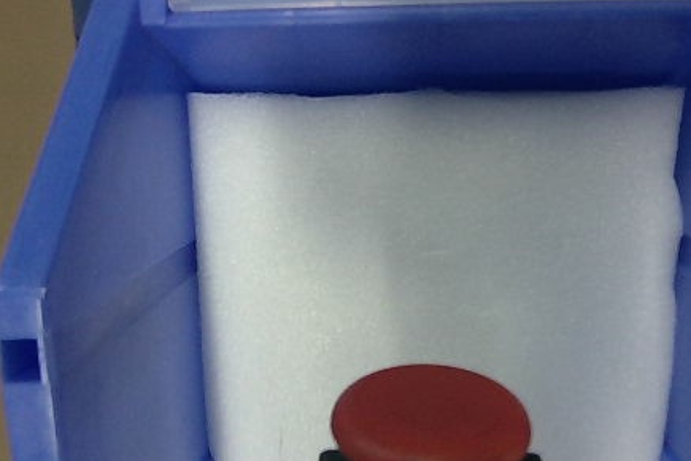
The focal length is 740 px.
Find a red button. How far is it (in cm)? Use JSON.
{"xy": [431, 426], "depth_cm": 13.8}
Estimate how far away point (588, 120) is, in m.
0.253
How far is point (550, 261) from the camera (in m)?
0.262
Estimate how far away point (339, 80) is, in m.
0.250
